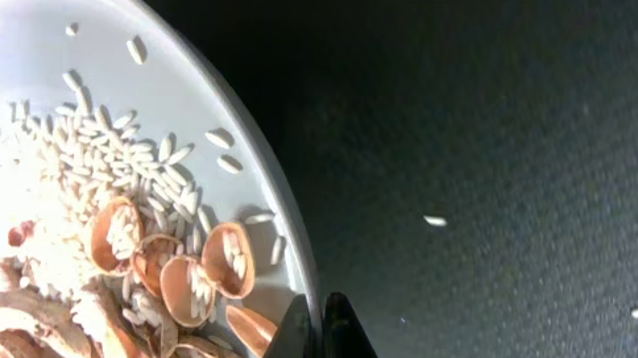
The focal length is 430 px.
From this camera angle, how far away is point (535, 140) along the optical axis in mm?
136

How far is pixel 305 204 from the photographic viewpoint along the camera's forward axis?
6.73 inches

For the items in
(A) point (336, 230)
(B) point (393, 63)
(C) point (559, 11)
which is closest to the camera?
(C) point (559, 11)

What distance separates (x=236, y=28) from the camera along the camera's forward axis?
167 millimetres

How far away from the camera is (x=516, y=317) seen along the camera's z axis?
0.151 m

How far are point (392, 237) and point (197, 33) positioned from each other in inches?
4.45

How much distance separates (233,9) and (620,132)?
0.460ft

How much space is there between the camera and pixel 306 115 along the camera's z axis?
0.535ft

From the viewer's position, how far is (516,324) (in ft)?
0.498

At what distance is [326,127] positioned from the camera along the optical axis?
16.1cm

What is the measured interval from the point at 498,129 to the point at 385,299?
0.077 meters

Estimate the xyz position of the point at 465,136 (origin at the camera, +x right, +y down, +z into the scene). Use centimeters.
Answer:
(5.0, -1.5, 14.3)

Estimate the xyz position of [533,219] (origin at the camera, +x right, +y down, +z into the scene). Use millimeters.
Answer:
(71, 13, 142)

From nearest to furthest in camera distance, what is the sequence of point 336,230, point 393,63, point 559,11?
1. point 559,11
2. point 393,63
3. point 336,230

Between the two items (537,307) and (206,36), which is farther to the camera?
(206,36)

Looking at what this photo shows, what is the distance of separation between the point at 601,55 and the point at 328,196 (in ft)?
0.331

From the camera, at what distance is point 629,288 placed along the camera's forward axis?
5.34 inches

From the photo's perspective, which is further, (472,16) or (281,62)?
(281,62)

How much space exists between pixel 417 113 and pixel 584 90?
0.168 feet

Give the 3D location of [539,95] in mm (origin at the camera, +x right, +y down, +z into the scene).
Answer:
(70, -26, 132)

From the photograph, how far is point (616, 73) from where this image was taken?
124 mm

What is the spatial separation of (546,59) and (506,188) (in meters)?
0.043

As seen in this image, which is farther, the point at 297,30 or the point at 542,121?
the point at 297,30
